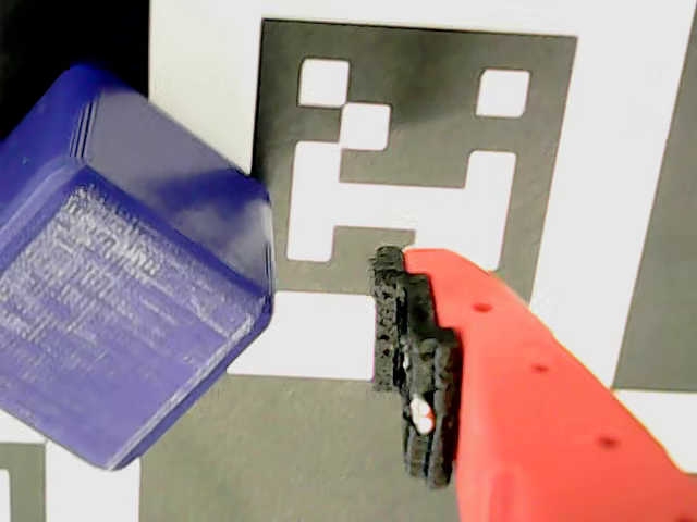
the spot at (545, 98) camera distance: 7.5 cm.
lens-to-spot at (607, 120) distance: 7.6 cm.
depth to the spot at (361, 124): 7.5 cm.
the spot at (672, 175) camera distance: 7.9 cm.
camera depth of the spot at (175, 46): 7.1 cm.
